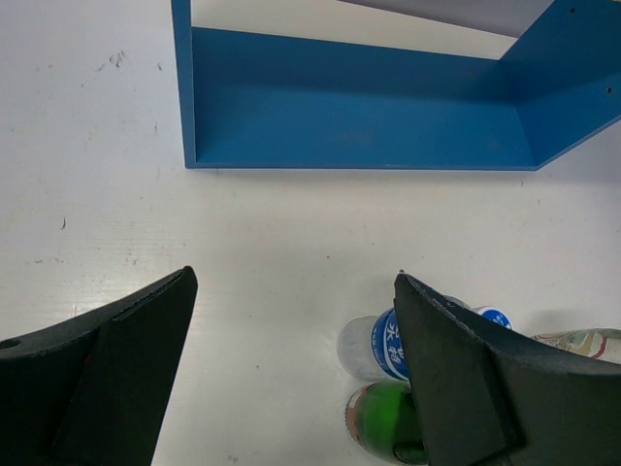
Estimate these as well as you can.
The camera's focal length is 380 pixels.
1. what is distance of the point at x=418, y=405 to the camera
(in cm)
It's 11.7 centimetres away.
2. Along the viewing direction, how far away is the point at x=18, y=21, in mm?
About 431 millimetres from the camera.
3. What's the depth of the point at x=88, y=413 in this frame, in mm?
I'd say 79 millimetres.
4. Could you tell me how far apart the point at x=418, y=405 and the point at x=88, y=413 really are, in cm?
Around 9.0 centimetres, point to point.
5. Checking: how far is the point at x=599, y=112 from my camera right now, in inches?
Roughly 18.6 inches from the viewpoint.
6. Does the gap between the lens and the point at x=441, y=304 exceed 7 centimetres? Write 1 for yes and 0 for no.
1
